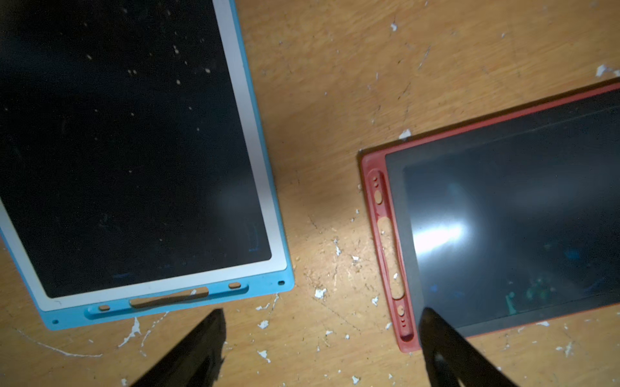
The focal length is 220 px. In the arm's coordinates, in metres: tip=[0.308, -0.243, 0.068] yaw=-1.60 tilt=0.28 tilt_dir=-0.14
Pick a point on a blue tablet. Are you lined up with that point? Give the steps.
Blue tablet: at (134, 151)
Going straight down, the gripper lands at: (313, 256)
Offset right in the picture ≈ -0.109 m
Offset up in the picture ≈ 0.068 m
Picture right, in the arm's axes = (cos(yaw), sin(yaw)) = (cos(-1.60), sin(-1.60)) = (-0.029, -1.000)
Picture up, in the arm's axes = (-sin(yaw), cos(yaw)) = (1.000, -0.029)
Move = offset right * picture right + offset up * picture up = -0.109 * (-0.029, -1.000) + 0.068 * (1.000, -0.029) = (0.071, 0.107) m
Target = tip + move = (0.308, -0.243) + (0.071, 0.107) = (0.379, -0.136) m
Length of the move = sqrt(0.071^2 + 0.107^2) = 0.128 m
Lined up (within 0.02 m)? 0.128 >= 0.02, so no
